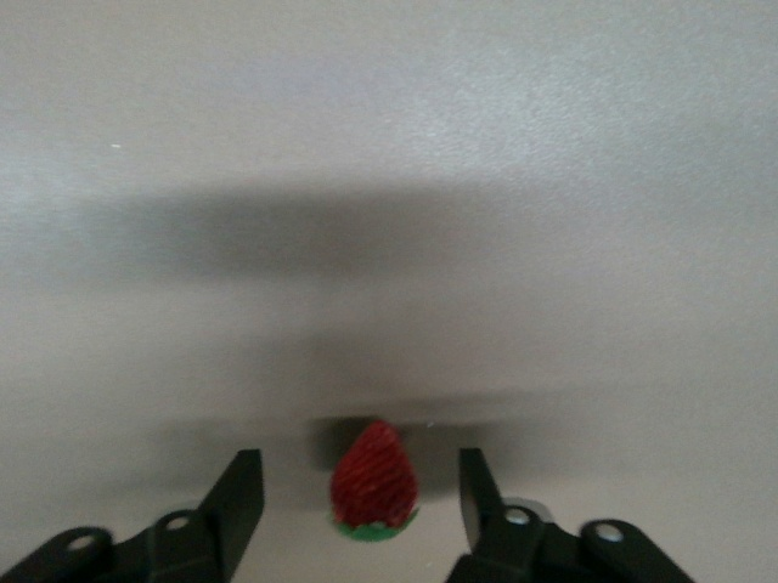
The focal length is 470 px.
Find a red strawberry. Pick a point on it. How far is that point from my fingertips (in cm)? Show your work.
Where the fingertips would meet: at (361, 464), depth ≈ 16.4 cm
Red strawberry: at (373, 486), depth ≈ 14.8 cm
Forward = object depth - fingertip depth = 14.8 - 16.4 = -1.6 cm
Right of the fingertips ≈ 0.5 cm
Down from the fingertips ≈ 0.1 cm
Total distance = √(forward² + right² + down²) = √((-1.6)² + 0.5² + 0.1²) = 1.7 cm
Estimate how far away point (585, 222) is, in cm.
14.6
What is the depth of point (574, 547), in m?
0.106
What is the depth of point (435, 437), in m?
0.167
